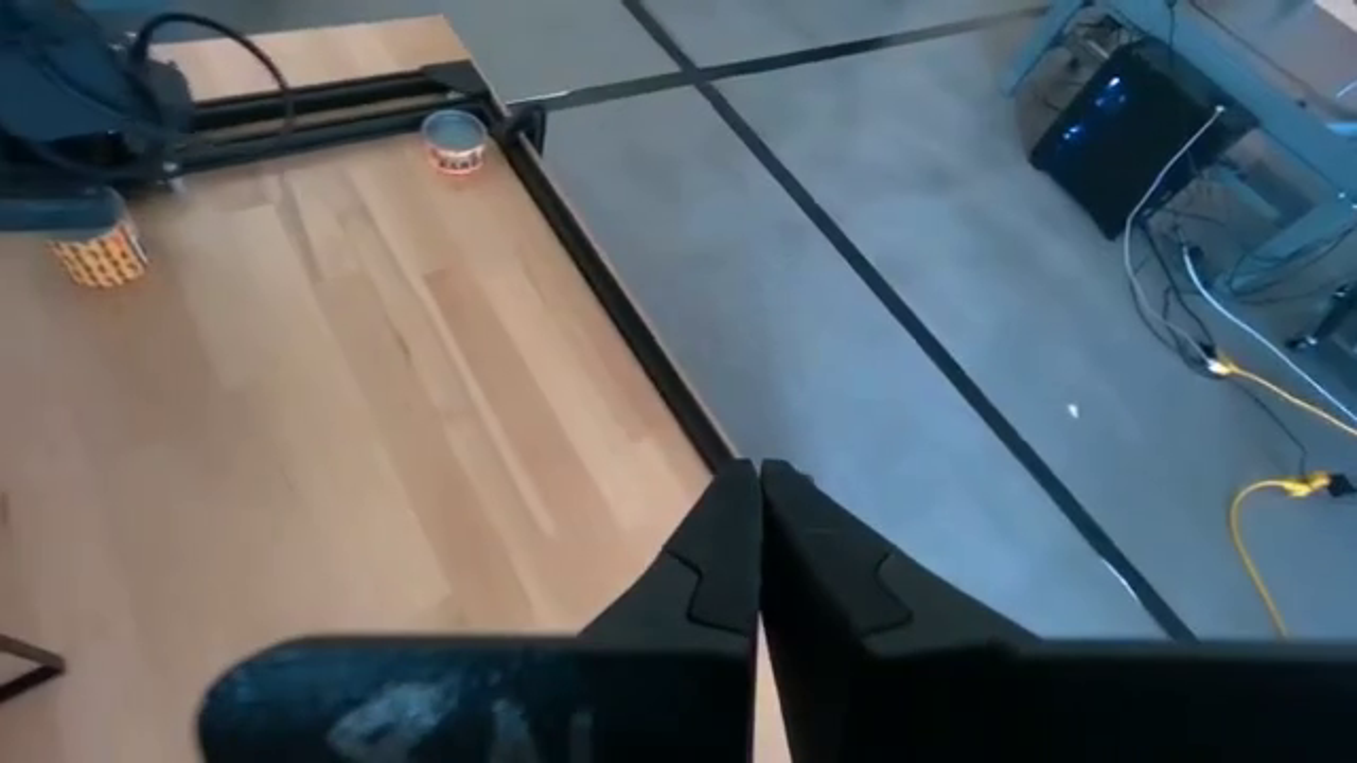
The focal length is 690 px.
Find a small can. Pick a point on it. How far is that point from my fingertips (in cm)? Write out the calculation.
Where the fingertips would meet: at (747, 491), depth: about 10.9 cm
Small can: at (454, 134), depth: about 73.1 cm
Ahead = object depth - fingertip depth = 73.1 - 10.9 = 62.2 cm
Right of the fingertips: about -25.2 cm
Down from the fingertips: about -27.5 cm
Distance = sqrt(ahead^2 + right^2 + down^2) = sqrt(62.2^2 + (-25.2)^2 + (-27.5)^2) = 72.5 cm
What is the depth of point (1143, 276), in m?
2.460
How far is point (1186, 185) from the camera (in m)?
2.361
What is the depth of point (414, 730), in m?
0.035
